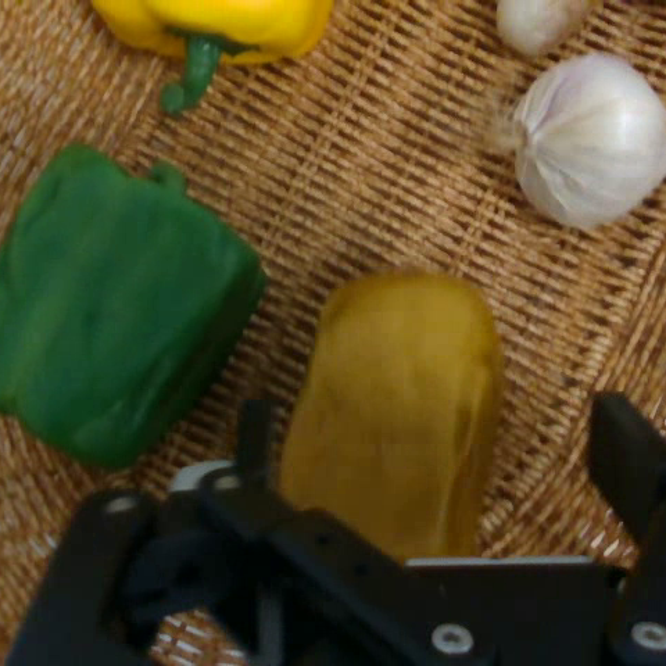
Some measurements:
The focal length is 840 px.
Depth estimate for the yellow bell pepper seen at [217, 21], please.
a. 0.547 meters
b. 0.233 meters
c. 0.357 meters
d. 0.839 meters
b
What's the actual width across the garlic bulb?
a. 0.046 meters
b. 0.112 meters
c. 0.072 meters
d. 0.030 meters
a
What does the green bell pepper seen at [106, 307] measure across?
a. 0.117 meters
b. 0.199 meters
c. 0.069 meters
c
Determine the distance from the garlic bulb seen at [591, 135] to the potato seen at [397, 408].
a. 0.175 meters
b. 0.589 meters
c. 0.095 meters
d. 0.321 meters
c
How far do you reckon the green bell pepper seen at [106, 307] is from the yellow bell pepper seen at [217, 21]?
a. 0.030 meters
b. 0.086 meters
c. 0.051 meters
d. 0.018 meters
b
